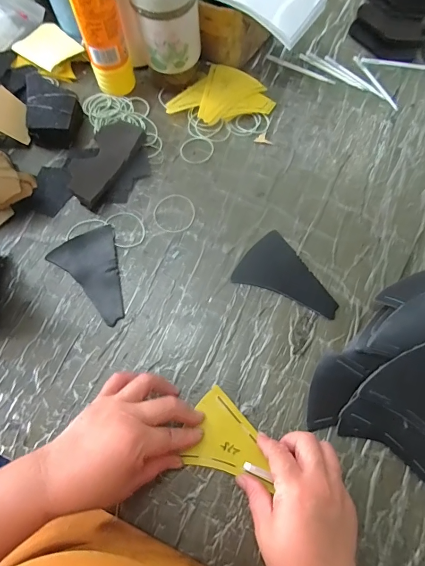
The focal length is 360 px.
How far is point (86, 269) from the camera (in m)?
0.425
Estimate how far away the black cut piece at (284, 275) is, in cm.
42.9
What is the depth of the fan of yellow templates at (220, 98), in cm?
51.5
